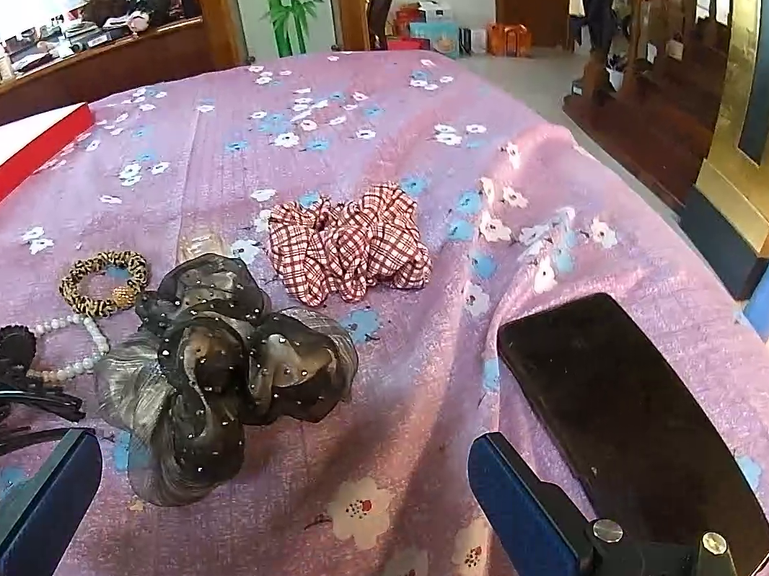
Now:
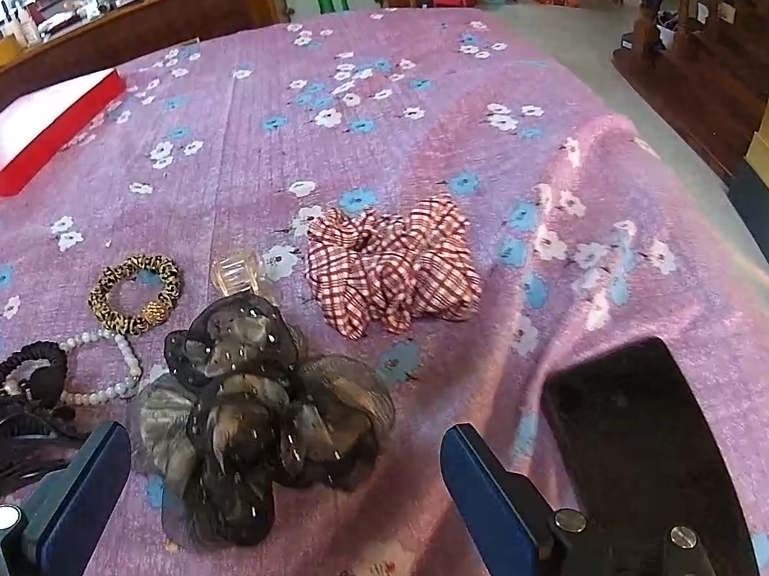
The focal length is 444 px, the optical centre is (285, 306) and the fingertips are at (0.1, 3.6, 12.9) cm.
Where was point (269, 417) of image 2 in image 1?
[237, 343]
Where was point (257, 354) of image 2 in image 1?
[225, 297]
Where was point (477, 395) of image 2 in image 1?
[435, 343]
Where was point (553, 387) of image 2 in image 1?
[508, 336]
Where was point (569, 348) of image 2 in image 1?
[520, 305]
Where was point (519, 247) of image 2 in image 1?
[464, 226]
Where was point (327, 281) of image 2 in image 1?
[288, 252]
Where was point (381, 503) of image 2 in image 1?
[351, 445]
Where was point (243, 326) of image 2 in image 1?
[211, 279]
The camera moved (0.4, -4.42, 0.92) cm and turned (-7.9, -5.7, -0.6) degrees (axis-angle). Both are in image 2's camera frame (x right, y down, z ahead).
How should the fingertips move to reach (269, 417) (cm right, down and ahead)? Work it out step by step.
Match in image 1: (237, 343)
Lens distortion: small
Without the rotation = (237, 343) rotated by (7.9, 5.7, 0.6) degrees = (281, 281)
Disparity in y = 281 - 417 = -136 px
Pixels from centre = 281 - 306 = -25 px
Depth = (focal length · move down - pixels from centre · move ahead) / disparity = (444 · (-4.42) - (-25) · 0.92) / (-136) = (-1962.48 - (-23)) / (-136) = -1939.48 / (-136) = 14.3 cm
Right of the camera = (x - centre x) · depth / focal length = (269 - 285) · 14.3 / 444 = -0.5 cm
Down from the camera = (y - centre y) · depth / focal length = (417 - 306) · 14.3 / 444 = 3.6 cm
From the fingertips = (right, down, depth) - fingertips = (-0.5, 3.6, 14.3) - (0.1, 3.6, 12.9) = (-0.6, 0.0, 1.4) cm
Would the fingertips close on that exact spot? maybe
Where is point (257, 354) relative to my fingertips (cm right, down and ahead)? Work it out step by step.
Match in image 1: (225, 297)
Lens distortion: small
Without the rotation = (225, 297) rotated by (7.9, 5.7, 0.6) degrees = (270, 235)
Disparity in y = 235 - 354 = -119 px
Pixels from centre = 235 - 306 = -71 px
Depth = (focal length · move down - pixels from centre · move ahead) / disparity = (444 · (-4.42) - (-71) · 0.92) / (-119) = (-1962.48 - (-65.32)) / (-119) = -1897.16 / (-119) = 15.9 cm
Right of the camera = (x - centre x) · depth / focal length = (257 - 285) · 15.9 / 444 = -1.0 cm
Down from the camera = (y - centre y) · depth / focal length = (354 - 306) · 15.9 / 444 = 1.7 cm
From the fingertips = (right, down, depth) - fingertips = (-1.0, 1.7, 15.9) - (0.1, 3.6, 12.9) = (-1.1, -1.9, 3.0) cm
Would the fingertips close on that exact spot? no
